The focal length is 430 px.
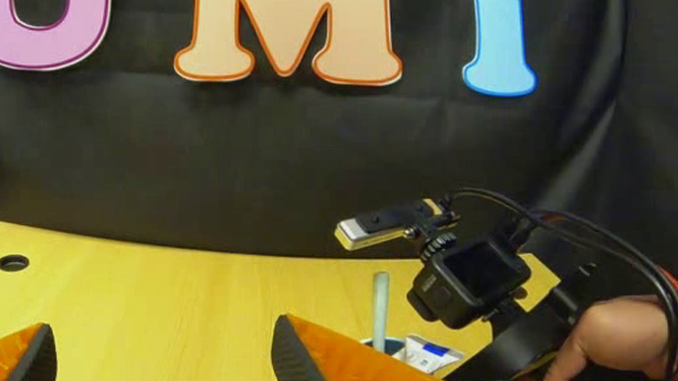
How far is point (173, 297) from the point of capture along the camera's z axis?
0.527m

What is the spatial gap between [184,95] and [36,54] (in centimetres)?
23.6

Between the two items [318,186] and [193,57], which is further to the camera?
[318,186]

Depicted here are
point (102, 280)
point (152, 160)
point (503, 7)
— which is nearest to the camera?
point (102, 280)

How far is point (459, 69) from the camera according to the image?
0.657m

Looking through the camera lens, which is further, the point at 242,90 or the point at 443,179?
the point at 443,179

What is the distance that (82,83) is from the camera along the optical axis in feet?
1.663

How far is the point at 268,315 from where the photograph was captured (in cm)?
53.6

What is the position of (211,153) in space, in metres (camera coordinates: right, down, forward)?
(-0.188, -0.062, 0.603)

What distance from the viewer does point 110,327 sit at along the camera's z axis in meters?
0.429

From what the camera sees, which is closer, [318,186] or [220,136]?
[220,136]

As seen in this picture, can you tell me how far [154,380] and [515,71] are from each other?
739 millimetres

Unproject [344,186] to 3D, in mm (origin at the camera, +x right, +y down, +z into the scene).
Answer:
(10, -7, 673)

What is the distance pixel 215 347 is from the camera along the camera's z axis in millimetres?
452

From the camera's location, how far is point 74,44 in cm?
46.9

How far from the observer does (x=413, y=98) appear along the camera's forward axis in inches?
25.68

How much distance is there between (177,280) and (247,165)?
22.0 cm

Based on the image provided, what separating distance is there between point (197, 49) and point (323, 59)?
7.32 inches

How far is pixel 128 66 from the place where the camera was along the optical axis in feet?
1.699

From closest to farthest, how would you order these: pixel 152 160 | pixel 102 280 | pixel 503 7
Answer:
pixel 102 280, pixel 152 160, pixel 503 7

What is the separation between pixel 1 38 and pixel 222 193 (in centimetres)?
44.1

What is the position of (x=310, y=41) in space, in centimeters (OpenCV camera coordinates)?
(-3.0, -24.3, 58.3)

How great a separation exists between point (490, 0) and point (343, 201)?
1.515 ft
